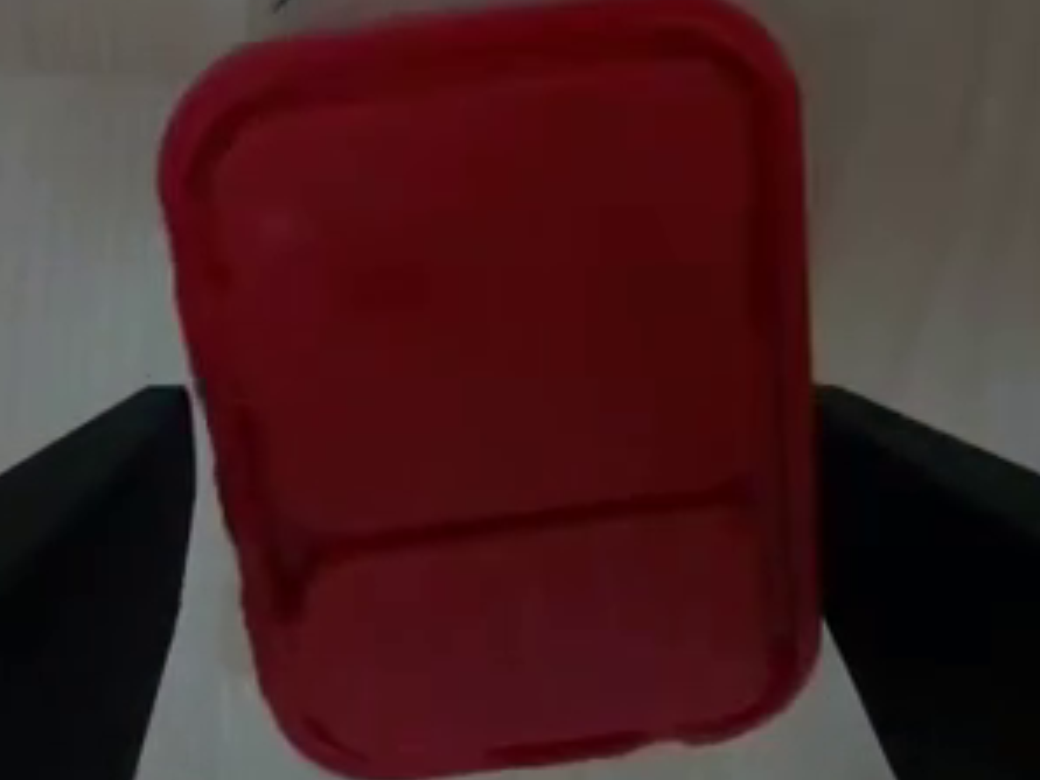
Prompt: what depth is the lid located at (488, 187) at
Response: It's 8.0 centimeters away.

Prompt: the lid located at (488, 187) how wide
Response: It's about 4.5 centimeters across.

